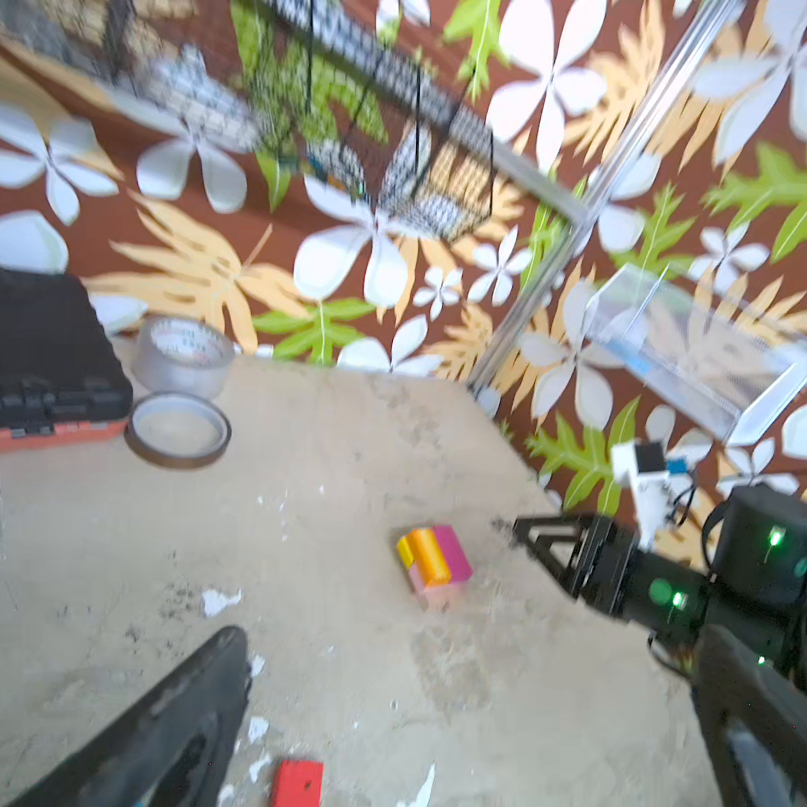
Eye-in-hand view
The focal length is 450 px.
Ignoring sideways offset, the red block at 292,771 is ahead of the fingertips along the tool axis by 0.108m.
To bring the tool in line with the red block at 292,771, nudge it left.
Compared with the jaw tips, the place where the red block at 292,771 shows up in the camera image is lower.
